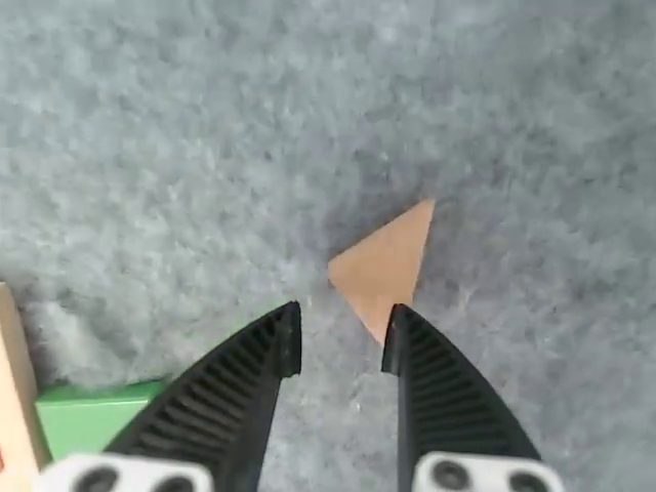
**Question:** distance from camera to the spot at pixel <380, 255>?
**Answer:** 5.0 in

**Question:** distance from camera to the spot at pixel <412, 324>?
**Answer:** 4.5 in

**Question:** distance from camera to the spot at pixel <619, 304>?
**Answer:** 5.3 in

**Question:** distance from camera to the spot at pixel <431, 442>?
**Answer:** 3.2 in

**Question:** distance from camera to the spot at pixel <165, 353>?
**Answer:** 5.5 in

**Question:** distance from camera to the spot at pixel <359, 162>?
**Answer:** 4.9 in

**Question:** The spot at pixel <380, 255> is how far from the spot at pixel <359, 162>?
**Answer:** 1.0 in

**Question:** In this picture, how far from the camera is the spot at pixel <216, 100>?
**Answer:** 4.7 in

